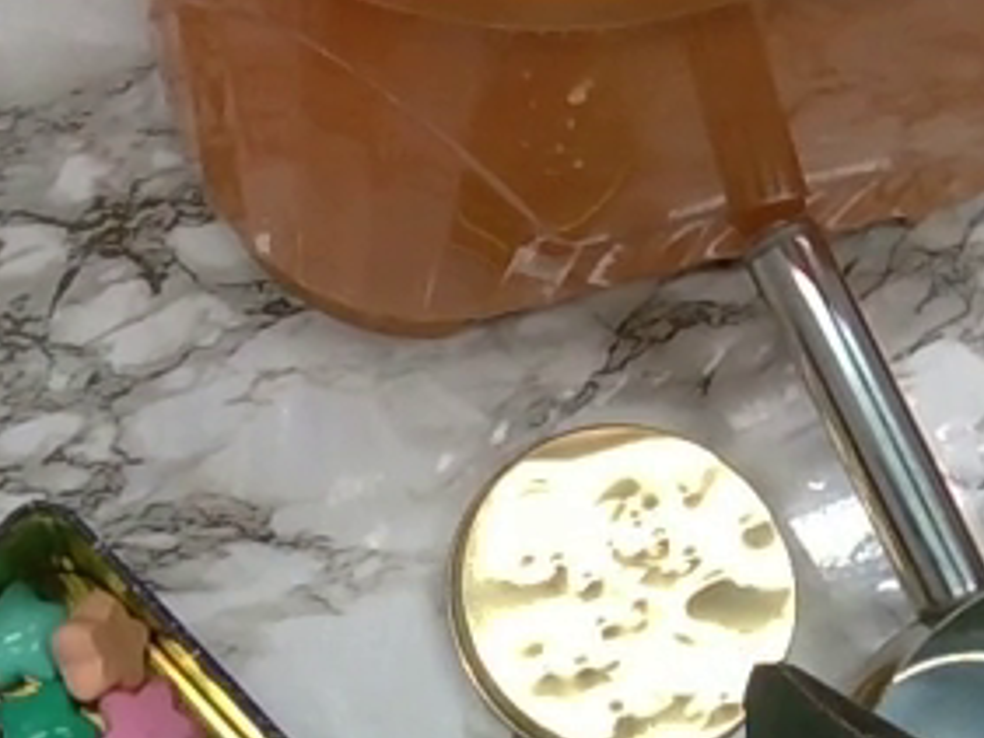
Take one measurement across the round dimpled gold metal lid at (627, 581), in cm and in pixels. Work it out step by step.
Physical size ≈ 8.5 cm
Edge pixels: (528, 735), (713, 451)
Size in the image = √((713 - 528)² + (735 - 451)²) = 339 px
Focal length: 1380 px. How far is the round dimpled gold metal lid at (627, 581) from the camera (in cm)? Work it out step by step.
Depth = focal length · physical size / size in the image = 1380 · 8.5 / 339 = 34.6 cm
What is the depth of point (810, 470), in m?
0.35
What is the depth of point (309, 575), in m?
0.33
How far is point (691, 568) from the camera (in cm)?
33.1
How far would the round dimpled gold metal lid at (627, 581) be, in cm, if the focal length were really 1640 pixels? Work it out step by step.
Depth = focal length · physical size / size in the image = 1640 · 8.5 / 339 = 41.1 cm
